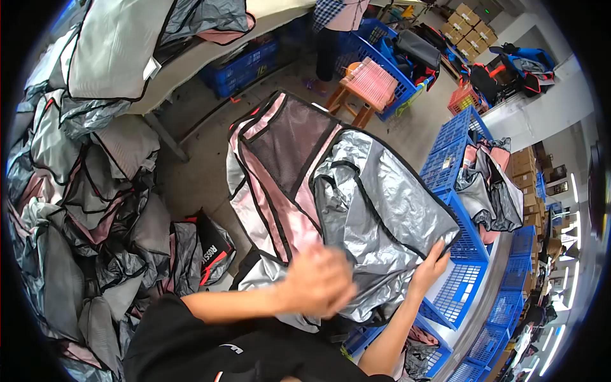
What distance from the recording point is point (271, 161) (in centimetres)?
39.7

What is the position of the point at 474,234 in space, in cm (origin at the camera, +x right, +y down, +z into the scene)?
(112.0, 30.3, 90.2)

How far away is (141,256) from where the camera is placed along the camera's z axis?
2.003 ft

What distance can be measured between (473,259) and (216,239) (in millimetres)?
1812

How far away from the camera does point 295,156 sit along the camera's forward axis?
1.500 feet

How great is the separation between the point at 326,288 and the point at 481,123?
210.7 cm

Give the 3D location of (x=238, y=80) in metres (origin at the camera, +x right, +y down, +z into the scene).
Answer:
(-0.476, -0.770, 1.176)

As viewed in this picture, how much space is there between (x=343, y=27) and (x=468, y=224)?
4.559 feet

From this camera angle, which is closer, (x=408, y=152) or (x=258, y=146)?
(x=258, y=146)

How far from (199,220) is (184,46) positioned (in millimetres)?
877

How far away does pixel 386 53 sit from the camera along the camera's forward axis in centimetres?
122.4

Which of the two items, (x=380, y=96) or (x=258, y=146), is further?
(x=380, y=96)

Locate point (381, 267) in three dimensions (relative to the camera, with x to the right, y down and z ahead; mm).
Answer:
(148, 153, 338)

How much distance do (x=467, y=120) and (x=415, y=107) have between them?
2.202 ft

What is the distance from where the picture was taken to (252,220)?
529 millimetres

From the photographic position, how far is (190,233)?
927 mm

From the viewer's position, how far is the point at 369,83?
791mm

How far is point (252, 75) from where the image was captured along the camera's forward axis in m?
1.22

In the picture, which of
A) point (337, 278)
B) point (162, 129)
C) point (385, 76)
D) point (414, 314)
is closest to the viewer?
point (337, 278)

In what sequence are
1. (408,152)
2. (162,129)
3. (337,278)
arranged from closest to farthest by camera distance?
(337,278) → (162,129) → (408,152)

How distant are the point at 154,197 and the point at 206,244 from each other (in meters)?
0.40

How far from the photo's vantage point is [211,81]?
1.05m
